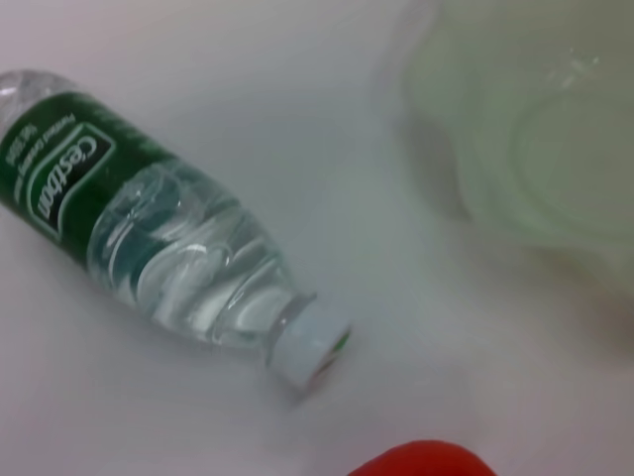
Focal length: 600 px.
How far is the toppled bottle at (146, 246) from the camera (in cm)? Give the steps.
Real size ≈ 5.8 cm
Opposite edges: (114, 293), (199, 170)
Size in pixels = √((199 − 114)² + (293 − 170)²) = 150 px
Distance from the camera = focal length × real size ÷ size in pixels = 600 × 5.8 ÷ 150 = 23.2 cm
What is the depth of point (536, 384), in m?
0.262
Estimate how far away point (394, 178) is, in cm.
30.9
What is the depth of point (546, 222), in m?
0.295
